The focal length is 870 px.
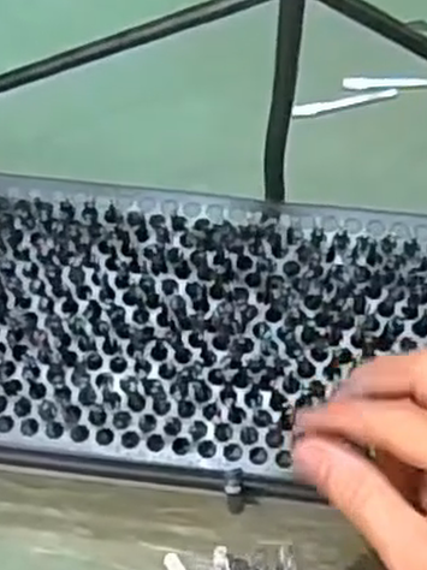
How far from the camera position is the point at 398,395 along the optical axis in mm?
337

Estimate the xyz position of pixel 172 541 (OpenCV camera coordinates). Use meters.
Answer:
(-0.021, 0.130, 0.443)

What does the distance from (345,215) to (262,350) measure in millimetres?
85

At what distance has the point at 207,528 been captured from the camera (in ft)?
1.47

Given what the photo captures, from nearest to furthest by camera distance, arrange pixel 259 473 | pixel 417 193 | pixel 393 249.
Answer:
pixel 259 473 < pixel 393 249 < pixel 417 193

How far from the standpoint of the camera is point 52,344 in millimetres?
416

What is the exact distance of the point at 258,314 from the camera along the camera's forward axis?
0.42m

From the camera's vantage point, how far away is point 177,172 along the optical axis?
0.58 meters

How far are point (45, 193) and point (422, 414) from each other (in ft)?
0.75

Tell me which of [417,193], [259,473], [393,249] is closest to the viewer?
[259,473]

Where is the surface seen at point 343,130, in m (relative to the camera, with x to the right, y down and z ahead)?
(0.081, -0.096, 0.540)

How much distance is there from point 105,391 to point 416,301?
15.5cm

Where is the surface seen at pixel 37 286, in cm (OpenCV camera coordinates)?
(-8.6, 0.1, 42.8)

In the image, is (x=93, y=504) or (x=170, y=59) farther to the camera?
(x=170, y=59)

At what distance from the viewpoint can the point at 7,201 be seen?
17.52 inches

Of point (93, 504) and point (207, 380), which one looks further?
point (93, 504)

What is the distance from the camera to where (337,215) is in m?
0.44

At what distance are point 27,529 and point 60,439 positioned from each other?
7.8cm

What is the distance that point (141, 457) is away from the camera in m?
0.40

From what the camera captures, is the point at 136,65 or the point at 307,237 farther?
the point at 136,65

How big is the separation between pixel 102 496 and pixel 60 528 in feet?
0.09

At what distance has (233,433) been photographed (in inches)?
15.64

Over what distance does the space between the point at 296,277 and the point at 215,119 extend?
18.6 cm
